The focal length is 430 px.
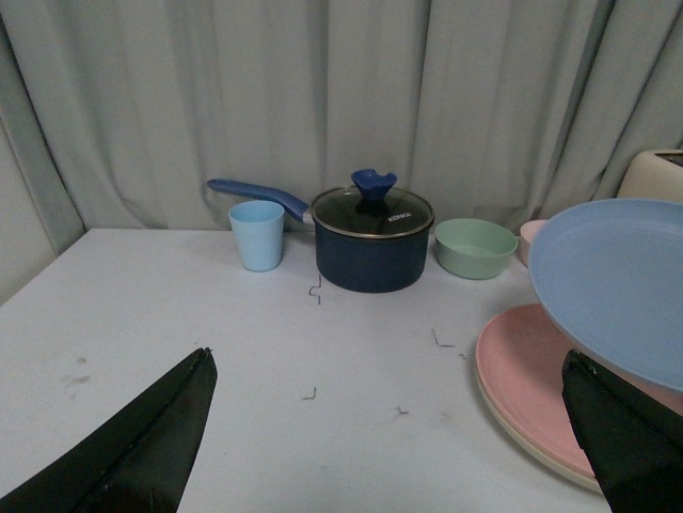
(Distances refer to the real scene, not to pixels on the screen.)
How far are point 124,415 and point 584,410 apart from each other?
93mm

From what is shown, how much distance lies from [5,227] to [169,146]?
0.236 m

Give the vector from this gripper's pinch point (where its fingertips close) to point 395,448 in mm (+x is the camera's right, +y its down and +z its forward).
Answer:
(38, 141, 270)

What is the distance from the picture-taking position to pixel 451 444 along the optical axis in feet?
1.231

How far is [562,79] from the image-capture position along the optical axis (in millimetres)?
556

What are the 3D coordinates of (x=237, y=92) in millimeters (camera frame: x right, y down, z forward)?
(-139, -228, 569)

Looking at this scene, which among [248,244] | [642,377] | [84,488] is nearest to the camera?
[84,488]

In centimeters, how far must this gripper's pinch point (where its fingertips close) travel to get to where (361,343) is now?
39.5

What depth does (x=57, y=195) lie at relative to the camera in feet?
2.098

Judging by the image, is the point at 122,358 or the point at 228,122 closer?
the point at 122,358

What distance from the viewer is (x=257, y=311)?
0.541 m

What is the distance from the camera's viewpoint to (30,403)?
0.412m

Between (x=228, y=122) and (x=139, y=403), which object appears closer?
(x=139, y=403)

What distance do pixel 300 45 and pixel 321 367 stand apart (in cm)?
39.8

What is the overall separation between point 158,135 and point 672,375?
0.639 meters

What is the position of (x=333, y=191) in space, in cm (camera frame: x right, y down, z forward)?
(-1.2, -10.4, 62.8)

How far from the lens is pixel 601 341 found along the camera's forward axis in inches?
13.73

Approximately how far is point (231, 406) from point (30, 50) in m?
0.516

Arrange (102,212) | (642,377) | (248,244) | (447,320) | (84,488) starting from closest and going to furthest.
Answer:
(84,488) → (642,377) → (447,320) → (248,244) → (102,212)

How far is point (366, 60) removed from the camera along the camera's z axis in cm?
54.3

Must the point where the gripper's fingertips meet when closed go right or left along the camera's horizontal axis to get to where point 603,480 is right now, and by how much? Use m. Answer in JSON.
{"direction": "right", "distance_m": 0.045}

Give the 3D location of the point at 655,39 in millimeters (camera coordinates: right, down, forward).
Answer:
(393, -279, 529)

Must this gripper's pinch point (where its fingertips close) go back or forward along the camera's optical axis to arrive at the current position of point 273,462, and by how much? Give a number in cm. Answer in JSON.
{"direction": "forward", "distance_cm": 25.9}

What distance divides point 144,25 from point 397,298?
46.6 cm

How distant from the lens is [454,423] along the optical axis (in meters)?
0.393

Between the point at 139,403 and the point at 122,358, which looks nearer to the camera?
the point at 139,403

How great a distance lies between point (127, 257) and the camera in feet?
2.143
